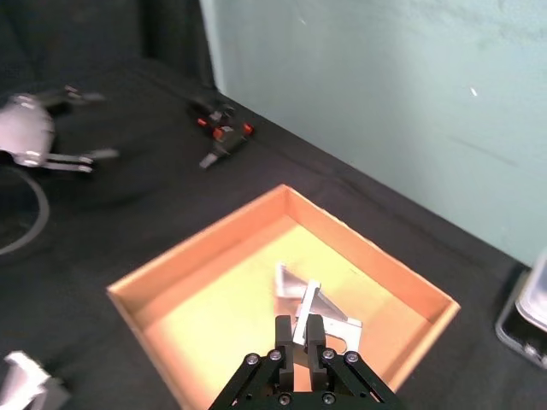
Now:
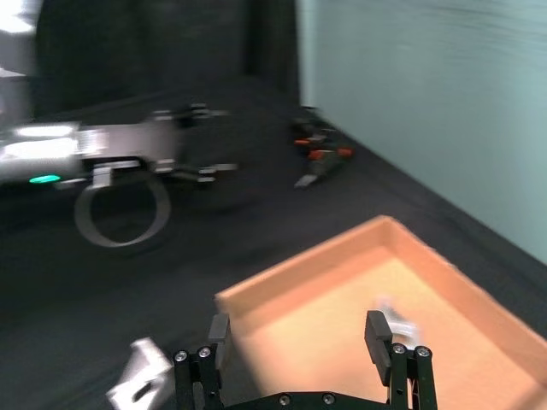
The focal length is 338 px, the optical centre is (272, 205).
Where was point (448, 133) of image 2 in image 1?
[352, 104]
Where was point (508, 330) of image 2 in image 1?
[398, 276]
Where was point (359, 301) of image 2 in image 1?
[263, 271]
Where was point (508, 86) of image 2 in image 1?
[396, 55]
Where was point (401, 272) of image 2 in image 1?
[304, 239]
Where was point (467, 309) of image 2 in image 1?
[365, 264]
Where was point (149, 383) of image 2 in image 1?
[34, 398]
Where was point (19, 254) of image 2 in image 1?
out of view
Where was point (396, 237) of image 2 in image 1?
[296, 205]
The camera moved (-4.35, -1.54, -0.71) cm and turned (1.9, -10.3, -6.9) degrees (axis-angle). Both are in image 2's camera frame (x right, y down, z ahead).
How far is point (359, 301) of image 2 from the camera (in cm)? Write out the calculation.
In image 1: (263, 271)
Lens distortion: small
Corrected for the turn = (263, 271) rotated by (-1.9, 10.3, 6.9) degrees = (315, 286)
Parallax in x = 315 - 359 = -44 px
Pixels from centre = 315 - 272 = 43 px
Depth = (focal length * move right - pixels from centre * move ahead) / parallax = (338 * (-4.35) - 43 * (-0.71)) / (-44) = (-1470.3 - (-30.53)) / (-44) = -1439.77 / (-44) = 32.7 cm
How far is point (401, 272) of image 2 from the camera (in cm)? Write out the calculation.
In image 1: (304, 239)
Lens distortion: small
Corrected for the turn = (304, 239) rotated by (-1.9, 10.3, 6.9) degrees = (362, 259)
Parallax in x = 362 - 401 = -39 px
Pixels from centre = 362 - 272 = 90 px
Depth = (focal length * move right - pixels from centre * move ahead) / parallax = (338 * (-4.35) - 90 * (-0.71)) / (-39) = (-1470.3 - (-63.9)) / (-39) = -1406.4 / (-39) = 36.1 cm
